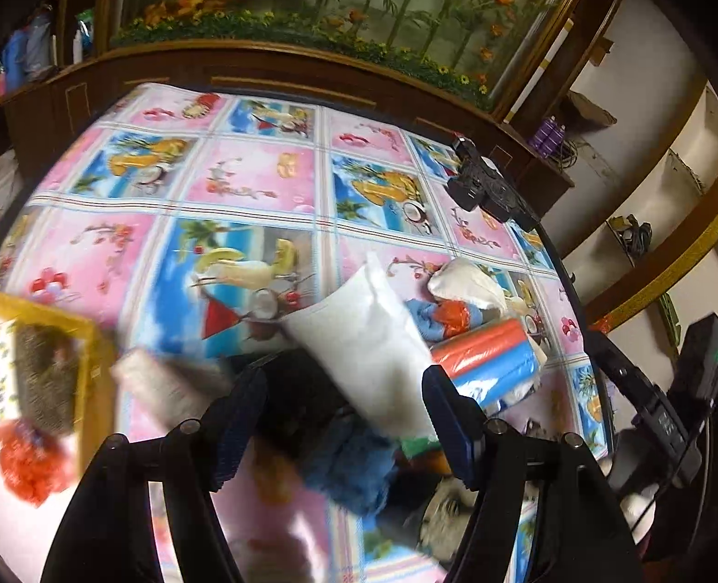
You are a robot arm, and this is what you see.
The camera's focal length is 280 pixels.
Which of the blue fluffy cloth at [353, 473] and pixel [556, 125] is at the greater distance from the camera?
I'd go with pixel [556, 125].
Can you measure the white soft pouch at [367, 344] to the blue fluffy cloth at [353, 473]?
Close to 71mm.
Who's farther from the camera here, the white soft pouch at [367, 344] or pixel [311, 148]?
It would be pixel [311, 148].
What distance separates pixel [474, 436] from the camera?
I'd say 70mm.
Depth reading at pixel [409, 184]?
It's about 356mm away.
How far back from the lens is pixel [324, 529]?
130mm or so.
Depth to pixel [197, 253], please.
It's 199mm away.
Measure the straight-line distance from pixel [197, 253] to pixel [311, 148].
About 209mm.
